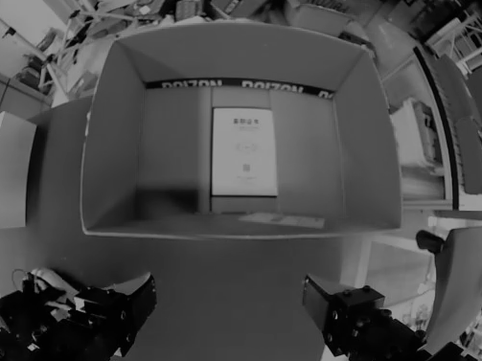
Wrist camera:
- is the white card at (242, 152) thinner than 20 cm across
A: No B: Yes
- B: Yes
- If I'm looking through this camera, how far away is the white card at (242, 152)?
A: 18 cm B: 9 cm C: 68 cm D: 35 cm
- D: 35 cm
